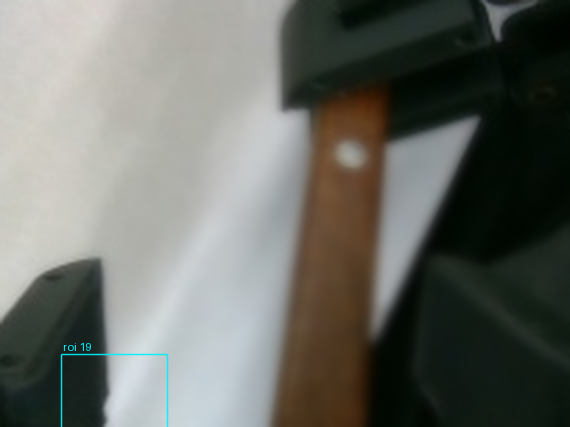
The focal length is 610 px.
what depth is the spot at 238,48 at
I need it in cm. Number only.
19.2

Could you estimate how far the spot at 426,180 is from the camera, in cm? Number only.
20.5

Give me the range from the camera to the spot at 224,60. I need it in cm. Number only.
19.0

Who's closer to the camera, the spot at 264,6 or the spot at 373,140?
spot at 373,140

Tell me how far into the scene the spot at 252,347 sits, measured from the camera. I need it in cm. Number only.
17.9

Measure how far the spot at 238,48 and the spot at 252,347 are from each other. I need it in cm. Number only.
9.2

